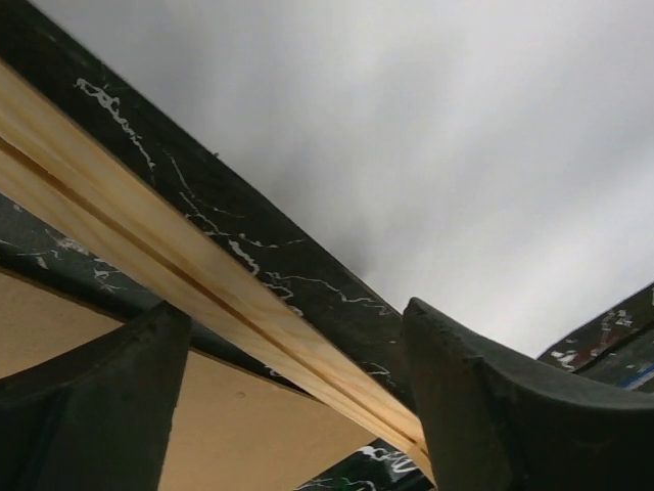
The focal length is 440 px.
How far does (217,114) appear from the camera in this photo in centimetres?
11.1

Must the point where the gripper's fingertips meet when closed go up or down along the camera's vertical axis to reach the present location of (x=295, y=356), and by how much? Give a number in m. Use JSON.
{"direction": "down", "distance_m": 0.021}

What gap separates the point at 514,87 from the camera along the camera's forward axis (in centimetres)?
13.6

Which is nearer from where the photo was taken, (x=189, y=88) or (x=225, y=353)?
(x=189, y=88)

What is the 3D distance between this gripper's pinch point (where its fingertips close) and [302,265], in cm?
1.5

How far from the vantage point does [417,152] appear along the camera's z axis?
140mm

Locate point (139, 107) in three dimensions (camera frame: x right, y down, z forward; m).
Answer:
(-0.045, -0.033, 0.104)

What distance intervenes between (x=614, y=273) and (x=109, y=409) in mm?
242

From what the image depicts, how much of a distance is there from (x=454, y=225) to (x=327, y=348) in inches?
2.59

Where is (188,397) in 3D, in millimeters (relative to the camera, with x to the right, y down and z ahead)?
(-57, 63, 179)

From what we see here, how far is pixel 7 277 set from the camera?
0.389 ft

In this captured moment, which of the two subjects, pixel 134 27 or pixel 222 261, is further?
pixel 222 261

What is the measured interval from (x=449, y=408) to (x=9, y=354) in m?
0.136

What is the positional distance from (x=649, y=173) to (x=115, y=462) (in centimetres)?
21.3

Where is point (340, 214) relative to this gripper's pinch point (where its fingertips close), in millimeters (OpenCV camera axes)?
(15, -29, -2)

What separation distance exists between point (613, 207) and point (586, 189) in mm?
24

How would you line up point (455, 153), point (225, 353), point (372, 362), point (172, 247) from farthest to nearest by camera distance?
point (372, 362), point (225, 353), point (455, 153), point (172, 247)

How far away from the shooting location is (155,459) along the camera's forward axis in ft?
0.372

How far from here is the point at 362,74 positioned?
0.117 meters

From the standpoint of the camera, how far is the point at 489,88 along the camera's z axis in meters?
0.133

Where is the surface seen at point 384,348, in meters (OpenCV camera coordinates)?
(0.027, 0.048, 0.210)

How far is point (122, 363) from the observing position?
9.1cm

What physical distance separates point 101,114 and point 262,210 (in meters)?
0.052

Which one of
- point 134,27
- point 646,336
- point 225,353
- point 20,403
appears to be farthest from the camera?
point 646,336

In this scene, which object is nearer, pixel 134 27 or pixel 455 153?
pixel 134 27

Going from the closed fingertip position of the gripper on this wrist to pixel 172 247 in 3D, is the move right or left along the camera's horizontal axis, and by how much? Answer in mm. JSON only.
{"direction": "left", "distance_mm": 30}

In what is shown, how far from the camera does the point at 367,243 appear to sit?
0.525 feet
